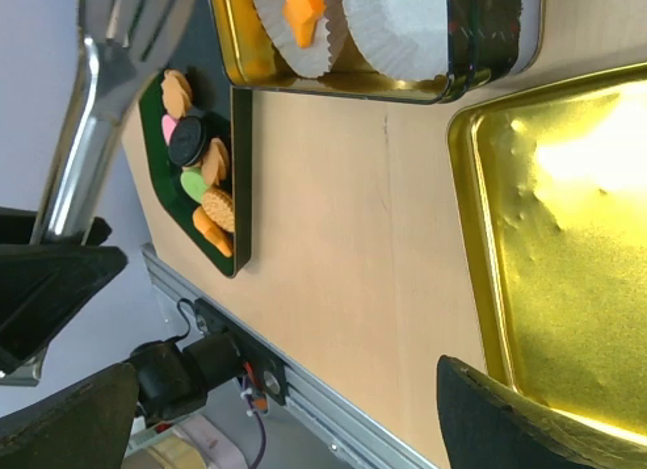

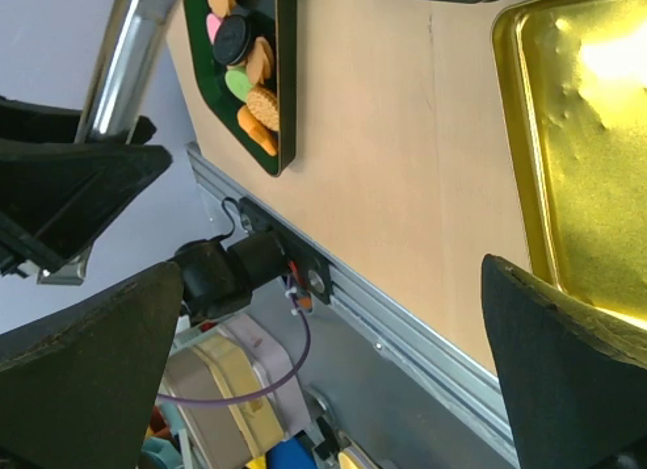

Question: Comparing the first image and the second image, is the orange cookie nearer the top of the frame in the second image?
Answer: Yes

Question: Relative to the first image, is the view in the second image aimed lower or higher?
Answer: Lower

